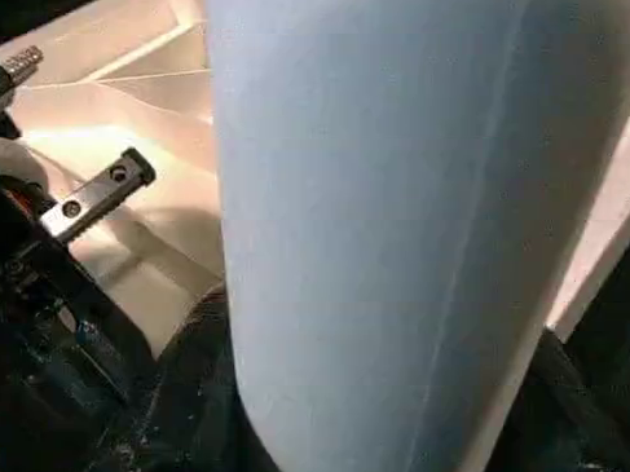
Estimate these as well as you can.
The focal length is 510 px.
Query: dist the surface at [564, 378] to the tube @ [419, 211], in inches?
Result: I get 1.6 inches.
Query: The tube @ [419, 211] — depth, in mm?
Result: Around 47 millimetres.
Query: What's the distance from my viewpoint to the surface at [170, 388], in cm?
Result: Estimated at 6.6 centimetres.
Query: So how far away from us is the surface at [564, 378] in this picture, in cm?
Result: The surface at [564, 378] sits about 7.0 centimetres away.
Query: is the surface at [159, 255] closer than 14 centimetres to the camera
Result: no
